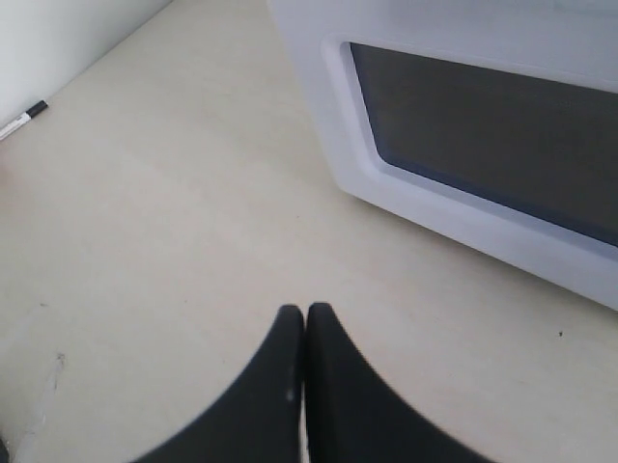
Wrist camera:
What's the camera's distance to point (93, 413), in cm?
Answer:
43.0 cm.
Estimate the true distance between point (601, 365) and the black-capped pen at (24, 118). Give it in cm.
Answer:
88.9 cm.
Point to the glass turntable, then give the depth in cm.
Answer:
Glass turntable not visible.
